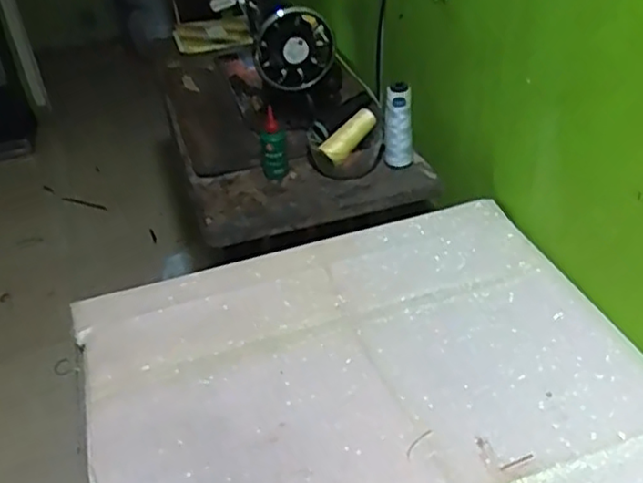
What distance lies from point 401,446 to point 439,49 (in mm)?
630

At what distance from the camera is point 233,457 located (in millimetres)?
665

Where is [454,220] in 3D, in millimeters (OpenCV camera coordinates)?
(187, -29, 930)

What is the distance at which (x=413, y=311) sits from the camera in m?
0.804

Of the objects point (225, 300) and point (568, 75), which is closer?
point (568, 75)

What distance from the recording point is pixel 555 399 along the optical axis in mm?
695

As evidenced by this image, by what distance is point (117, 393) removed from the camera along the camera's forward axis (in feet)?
2.438

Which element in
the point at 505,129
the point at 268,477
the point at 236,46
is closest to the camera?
the point at 268,477

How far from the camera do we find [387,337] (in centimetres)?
77.6

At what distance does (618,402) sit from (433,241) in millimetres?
315

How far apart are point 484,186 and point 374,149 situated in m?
0.178

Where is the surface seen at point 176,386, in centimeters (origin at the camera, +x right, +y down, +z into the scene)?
(-16.4, 16.4, 74.6)

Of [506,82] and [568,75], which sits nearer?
[568,75]

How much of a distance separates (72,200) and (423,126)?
1.703m

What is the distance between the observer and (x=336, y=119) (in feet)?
3.382

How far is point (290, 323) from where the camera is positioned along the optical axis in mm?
807

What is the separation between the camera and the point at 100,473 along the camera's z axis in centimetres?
65.8

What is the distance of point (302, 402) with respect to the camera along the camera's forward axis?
0.713 meters

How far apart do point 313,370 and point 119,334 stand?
0.248 m

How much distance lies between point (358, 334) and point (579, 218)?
0.295m

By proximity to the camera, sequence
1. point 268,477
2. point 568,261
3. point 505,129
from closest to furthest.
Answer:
point 268,477 < point 568,261 < point 505,129

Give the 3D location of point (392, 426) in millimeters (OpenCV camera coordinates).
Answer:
(73, 191, 678)

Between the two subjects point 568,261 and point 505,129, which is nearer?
point 568,261
